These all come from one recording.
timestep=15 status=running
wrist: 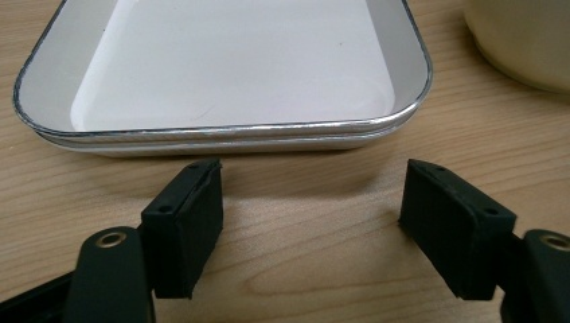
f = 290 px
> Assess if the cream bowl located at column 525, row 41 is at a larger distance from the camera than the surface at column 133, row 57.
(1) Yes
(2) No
2
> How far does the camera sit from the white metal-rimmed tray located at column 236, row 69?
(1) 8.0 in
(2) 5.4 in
2
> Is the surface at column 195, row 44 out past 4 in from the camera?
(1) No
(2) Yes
2
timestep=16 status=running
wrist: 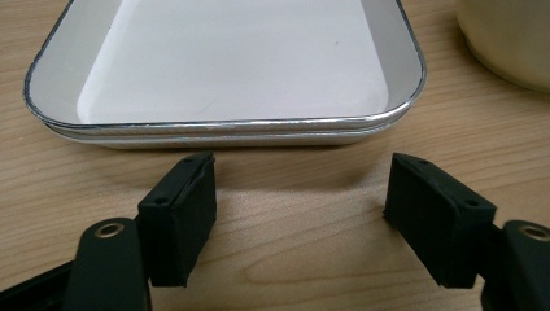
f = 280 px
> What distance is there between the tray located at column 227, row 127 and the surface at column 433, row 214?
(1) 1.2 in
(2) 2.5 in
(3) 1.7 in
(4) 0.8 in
2
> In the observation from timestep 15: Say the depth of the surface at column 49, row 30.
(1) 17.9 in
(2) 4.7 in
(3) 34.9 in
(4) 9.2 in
2
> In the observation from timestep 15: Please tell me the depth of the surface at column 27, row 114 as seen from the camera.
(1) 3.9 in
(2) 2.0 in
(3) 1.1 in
1
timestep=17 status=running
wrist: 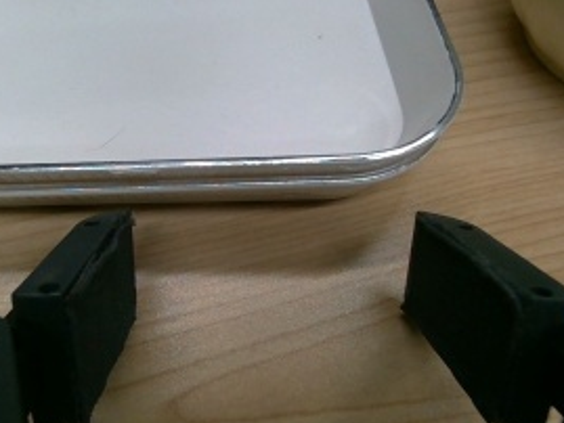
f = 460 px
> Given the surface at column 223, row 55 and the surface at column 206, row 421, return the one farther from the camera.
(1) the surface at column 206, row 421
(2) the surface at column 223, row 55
2
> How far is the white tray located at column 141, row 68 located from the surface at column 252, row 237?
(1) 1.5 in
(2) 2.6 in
2
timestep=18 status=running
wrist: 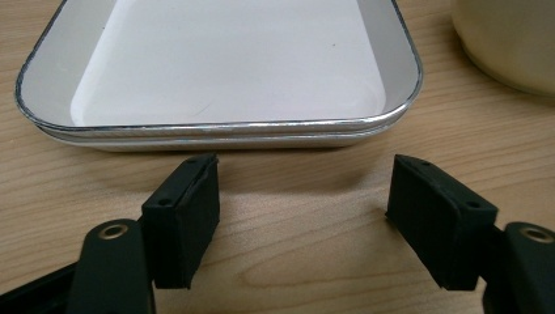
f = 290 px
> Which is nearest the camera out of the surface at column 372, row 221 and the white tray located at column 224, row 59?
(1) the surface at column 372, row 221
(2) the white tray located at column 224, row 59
1
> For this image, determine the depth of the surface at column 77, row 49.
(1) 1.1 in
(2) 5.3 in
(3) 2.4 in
2
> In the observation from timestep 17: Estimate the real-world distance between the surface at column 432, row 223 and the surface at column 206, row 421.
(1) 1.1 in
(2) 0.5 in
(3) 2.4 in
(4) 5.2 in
3
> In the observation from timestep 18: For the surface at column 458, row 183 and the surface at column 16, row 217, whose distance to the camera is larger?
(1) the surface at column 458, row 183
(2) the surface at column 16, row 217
2
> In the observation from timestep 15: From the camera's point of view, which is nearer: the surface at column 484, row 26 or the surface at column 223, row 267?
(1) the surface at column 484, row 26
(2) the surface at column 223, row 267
2
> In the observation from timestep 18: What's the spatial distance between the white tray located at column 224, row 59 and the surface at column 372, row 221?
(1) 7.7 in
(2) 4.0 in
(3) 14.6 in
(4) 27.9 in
2
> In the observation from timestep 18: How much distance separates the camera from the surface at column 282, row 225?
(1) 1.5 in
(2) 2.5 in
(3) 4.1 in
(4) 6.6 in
3
